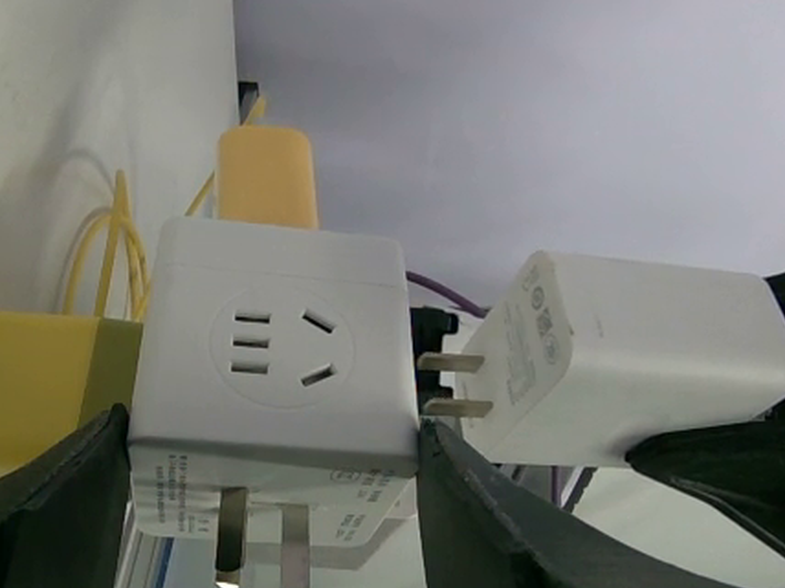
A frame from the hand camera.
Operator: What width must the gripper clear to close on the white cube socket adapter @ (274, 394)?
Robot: About 5.6 cm
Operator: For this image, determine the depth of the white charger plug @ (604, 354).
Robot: About 14.2 cm
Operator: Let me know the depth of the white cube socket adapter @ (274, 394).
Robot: About 14.4 cm
